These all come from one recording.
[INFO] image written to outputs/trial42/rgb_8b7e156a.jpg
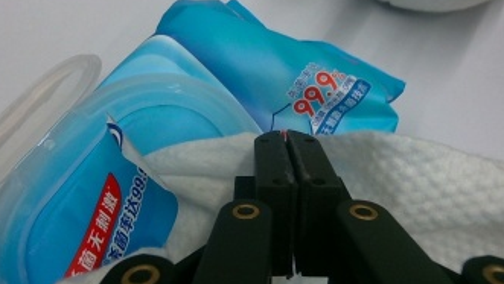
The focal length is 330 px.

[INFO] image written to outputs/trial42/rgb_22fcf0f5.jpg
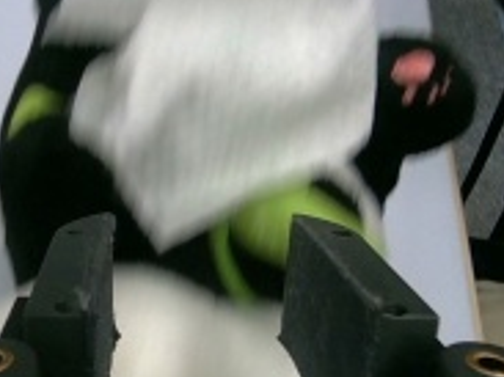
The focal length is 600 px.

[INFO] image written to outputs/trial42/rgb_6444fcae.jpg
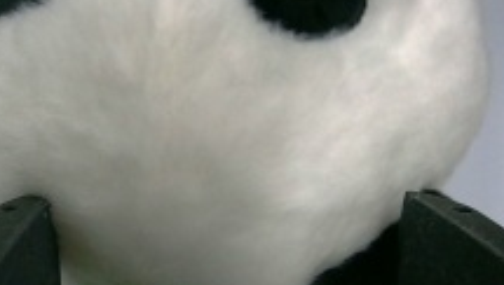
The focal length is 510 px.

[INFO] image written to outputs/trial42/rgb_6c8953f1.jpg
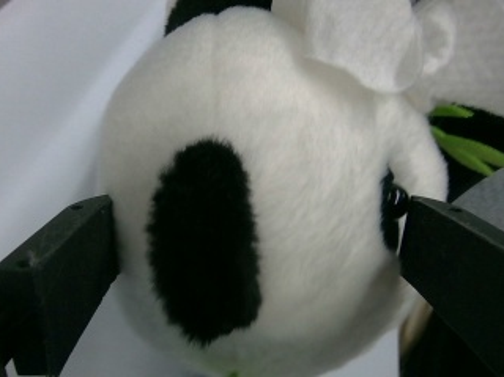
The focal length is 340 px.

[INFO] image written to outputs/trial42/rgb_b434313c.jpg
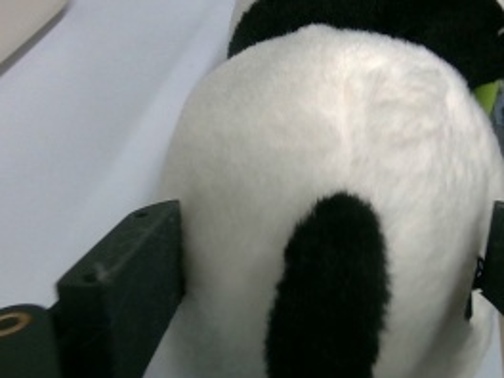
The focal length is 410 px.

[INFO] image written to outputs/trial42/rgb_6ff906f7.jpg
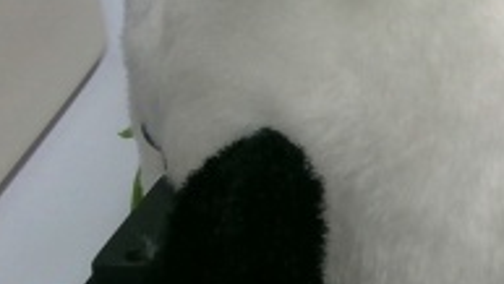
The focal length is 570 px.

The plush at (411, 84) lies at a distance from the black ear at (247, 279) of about 31 mm.
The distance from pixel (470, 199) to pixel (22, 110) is 286 mm.
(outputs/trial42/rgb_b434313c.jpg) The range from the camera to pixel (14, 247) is 202 mm.
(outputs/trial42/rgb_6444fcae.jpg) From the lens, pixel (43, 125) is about 98 mm away.
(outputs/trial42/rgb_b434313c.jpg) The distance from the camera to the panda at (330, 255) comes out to 90 mm.
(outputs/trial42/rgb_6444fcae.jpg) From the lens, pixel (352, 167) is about 102 mm away.
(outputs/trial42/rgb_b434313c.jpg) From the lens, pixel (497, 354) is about 201 mm away.
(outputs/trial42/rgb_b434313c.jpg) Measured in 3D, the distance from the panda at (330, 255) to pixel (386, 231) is 21 mm.
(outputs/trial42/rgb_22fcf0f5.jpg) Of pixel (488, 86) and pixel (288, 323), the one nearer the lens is pixel (288, 323).
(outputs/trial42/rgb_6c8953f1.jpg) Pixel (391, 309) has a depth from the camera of 105 mm.
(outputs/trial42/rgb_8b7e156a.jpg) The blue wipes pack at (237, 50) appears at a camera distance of 128 mm.
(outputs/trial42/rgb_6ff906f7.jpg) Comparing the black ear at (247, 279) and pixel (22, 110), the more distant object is pixel (22, 110).
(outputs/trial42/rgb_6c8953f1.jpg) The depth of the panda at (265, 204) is 82 mm.
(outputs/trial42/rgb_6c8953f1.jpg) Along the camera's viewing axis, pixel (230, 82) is 100 mm out.
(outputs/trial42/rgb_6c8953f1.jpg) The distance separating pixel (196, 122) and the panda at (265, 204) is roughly 27 mm.
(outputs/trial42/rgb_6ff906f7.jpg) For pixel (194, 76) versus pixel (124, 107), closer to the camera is pixel (194, 76).
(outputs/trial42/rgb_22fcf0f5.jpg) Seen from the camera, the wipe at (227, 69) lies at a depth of 135 mm.
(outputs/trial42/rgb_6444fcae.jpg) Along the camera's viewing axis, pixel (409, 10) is 104 mm out.
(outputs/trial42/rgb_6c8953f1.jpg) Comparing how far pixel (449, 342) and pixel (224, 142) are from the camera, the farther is pixel (449, 342).
